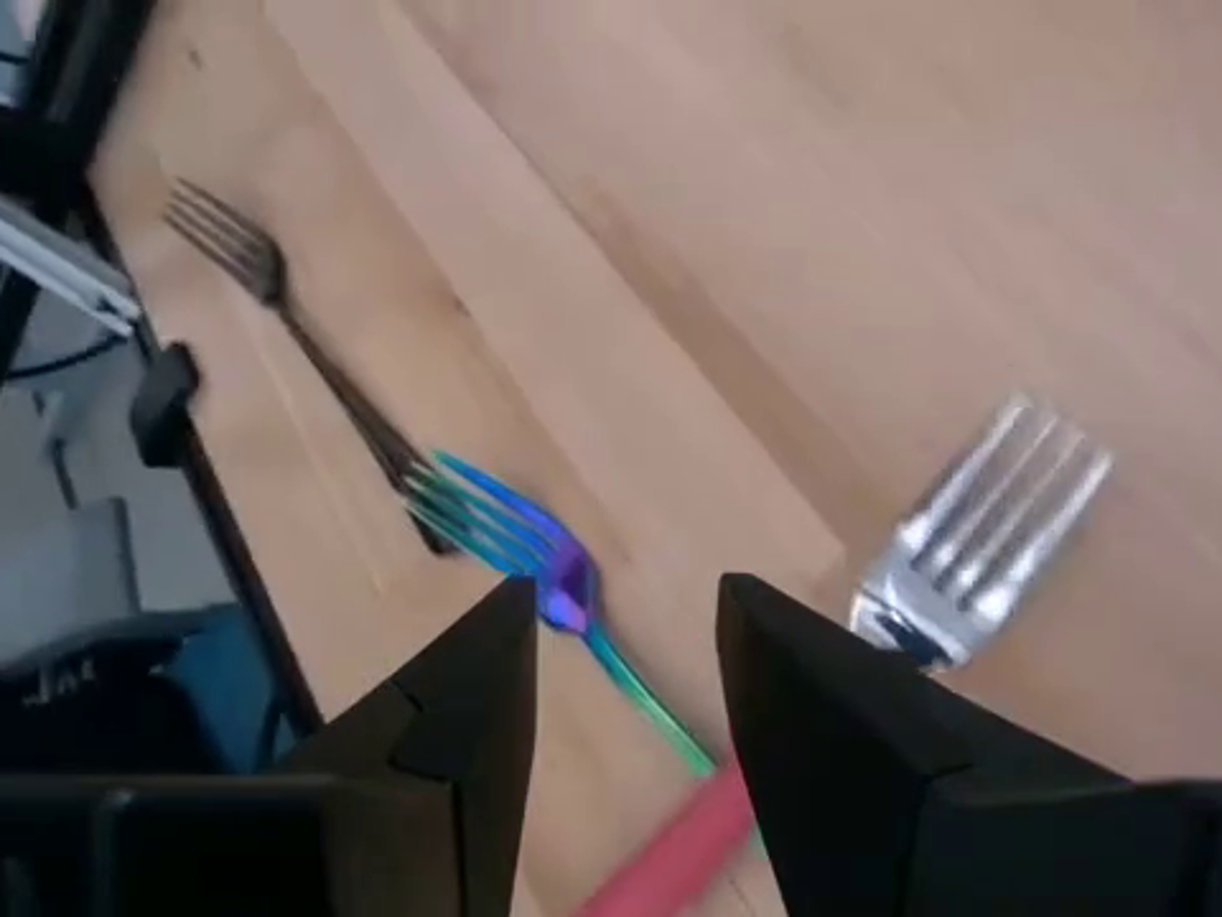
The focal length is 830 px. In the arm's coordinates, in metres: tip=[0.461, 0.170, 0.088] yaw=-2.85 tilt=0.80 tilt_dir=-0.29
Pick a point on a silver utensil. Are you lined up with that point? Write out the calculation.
Silver utensil: at (976, 543)
Going straight down, the gripper lands at: (870, 567)
Error right in the image: about 0.019 m
Error up in the image: about 0.006 m
Image right, in the arm's axes = (cos(yaw), sin(yaw)) = (cos(-2.85), sin(-2.85)) = (-0.958, -0.287)
Image up, in the arm's axes = (-sin(yaw), cos(yaw)) = (0.287, -0.958)
Move = error right * image right + error up * image up = 0.019 * (-0.958, -0.287) + 0.006 * (0.287, -0.958) = (-0.016, -0.011) m
Goal = tip + move = (0.461, 0.170) + (-0.016, -0.011) = (0.445, 0.159) m
Distance to move = sqrt((-0.016)^2 + (-0.011)^2) = 0.019 m
Lined up (within 0.02 m)? 0.019 < 0.02, so yes
